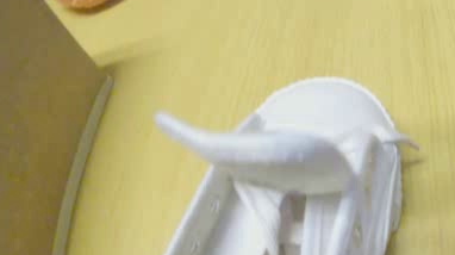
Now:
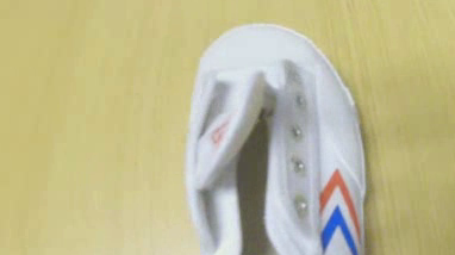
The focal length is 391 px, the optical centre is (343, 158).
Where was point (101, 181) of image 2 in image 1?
[415, 242]
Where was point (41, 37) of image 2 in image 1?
[264, 45]
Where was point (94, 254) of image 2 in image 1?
out of view
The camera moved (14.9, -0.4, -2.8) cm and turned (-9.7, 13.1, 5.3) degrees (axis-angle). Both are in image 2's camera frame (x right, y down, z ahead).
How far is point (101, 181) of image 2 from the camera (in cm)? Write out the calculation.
Same point in image 1: (415, 242)
Lens distortion: too large to triangulate
Estimated depth ≈ 21.7 cm
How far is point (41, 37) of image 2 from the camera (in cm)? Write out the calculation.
Same point in image 1: (264, 45)
Lens distortion: too large to triangulate
Estimated depth ≈ 26.3 cm
